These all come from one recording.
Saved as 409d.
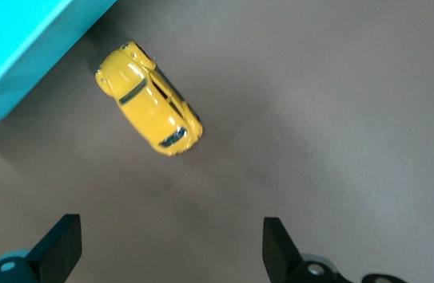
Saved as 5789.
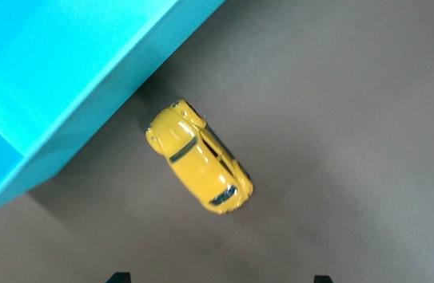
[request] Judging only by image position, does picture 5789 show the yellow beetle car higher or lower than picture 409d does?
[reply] lower
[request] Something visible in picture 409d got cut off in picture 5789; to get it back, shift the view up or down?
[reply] down
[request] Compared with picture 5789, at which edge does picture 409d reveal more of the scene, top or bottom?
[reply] bottom
